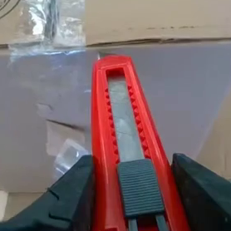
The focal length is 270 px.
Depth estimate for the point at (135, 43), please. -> Estimated at 16.6 cm.
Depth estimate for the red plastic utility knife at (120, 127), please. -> Estimated at 10.7 cm.
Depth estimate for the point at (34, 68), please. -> Estimated at 17.8 cm.
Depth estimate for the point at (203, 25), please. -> Estimated at 17.0 cm.
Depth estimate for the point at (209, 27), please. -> Estimated at 16.9 cm.
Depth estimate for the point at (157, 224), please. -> Estimated at 7.5 cm.
